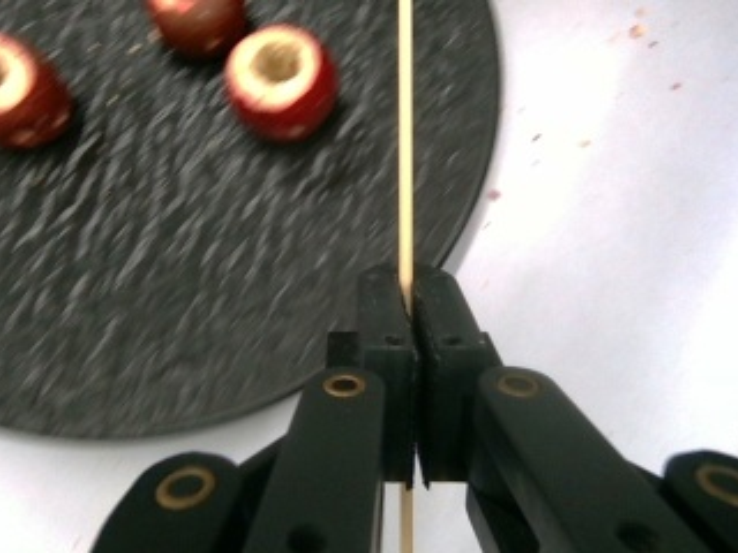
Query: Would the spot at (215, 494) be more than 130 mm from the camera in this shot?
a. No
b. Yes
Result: a
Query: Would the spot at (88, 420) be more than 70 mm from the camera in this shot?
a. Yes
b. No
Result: a
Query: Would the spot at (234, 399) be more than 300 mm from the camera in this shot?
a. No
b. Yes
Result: a
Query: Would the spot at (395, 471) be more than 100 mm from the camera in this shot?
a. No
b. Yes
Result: a
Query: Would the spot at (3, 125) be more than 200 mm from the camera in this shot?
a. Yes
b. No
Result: b
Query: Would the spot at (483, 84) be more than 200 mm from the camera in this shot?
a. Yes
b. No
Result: b
